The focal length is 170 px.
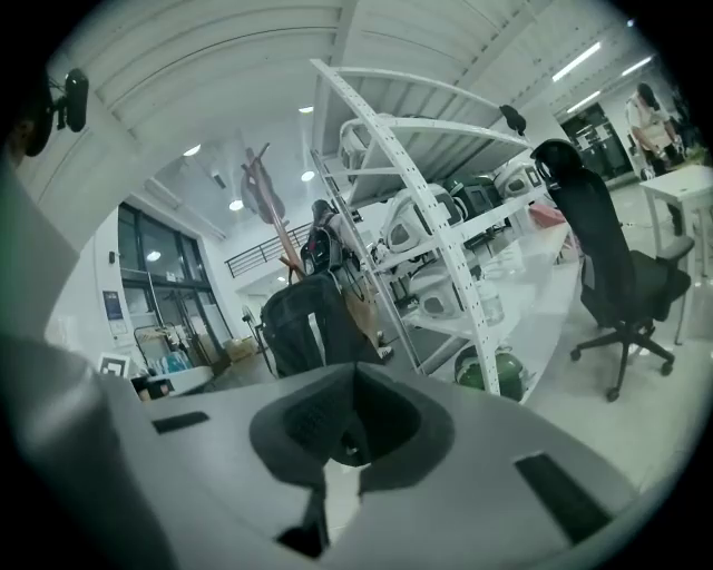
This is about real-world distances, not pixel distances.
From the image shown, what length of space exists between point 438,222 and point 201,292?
6.099 meters

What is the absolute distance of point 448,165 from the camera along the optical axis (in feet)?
3.075

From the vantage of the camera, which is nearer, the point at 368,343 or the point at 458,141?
the point at 368,343

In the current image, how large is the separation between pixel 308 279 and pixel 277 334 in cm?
18.2

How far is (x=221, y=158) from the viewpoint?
2946 millimetres

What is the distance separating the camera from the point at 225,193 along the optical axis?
3960mm

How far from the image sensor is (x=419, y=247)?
1.897 ft

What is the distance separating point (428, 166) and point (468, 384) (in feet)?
3.879

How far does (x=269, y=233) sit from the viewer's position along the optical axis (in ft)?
18.946

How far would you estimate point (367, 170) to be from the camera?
56.5cm

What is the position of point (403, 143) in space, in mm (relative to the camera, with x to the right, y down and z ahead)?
(196, -555, 551)

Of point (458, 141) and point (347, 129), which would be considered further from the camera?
point (458, 141)

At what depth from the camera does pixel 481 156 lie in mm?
878

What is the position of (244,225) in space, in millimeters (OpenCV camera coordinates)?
(-4183, -2098, 5537)

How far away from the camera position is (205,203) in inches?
147.51

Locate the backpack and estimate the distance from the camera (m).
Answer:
(310,323), 0.498 m

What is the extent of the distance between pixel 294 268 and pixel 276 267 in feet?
19.265
